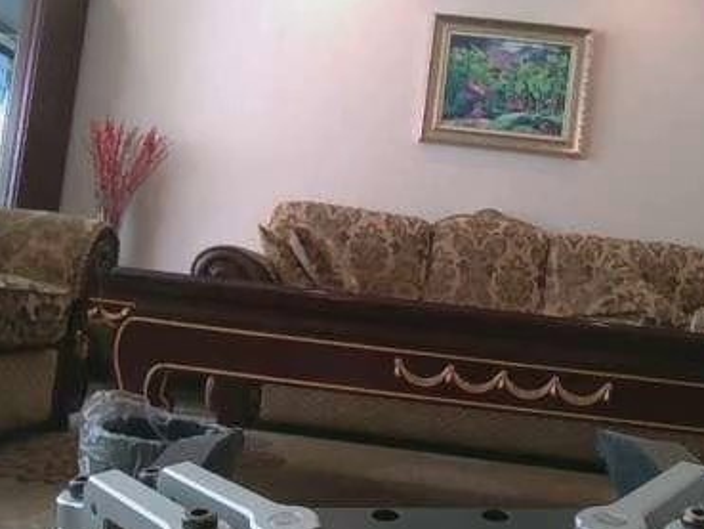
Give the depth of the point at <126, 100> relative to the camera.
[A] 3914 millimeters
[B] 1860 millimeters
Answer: A
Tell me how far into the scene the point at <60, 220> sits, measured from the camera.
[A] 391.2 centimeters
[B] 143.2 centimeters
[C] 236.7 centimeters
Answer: C
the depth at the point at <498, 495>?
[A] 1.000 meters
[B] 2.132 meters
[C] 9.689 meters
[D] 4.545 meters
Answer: B
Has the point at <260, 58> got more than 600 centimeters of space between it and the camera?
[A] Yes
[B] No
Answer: B
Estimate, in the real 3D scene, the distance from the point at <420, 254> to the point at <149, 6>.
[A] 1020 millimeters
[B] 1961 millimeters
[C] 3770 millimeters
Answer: B
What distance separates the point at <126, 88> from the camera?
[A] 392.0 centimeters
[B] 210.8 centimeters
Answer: A
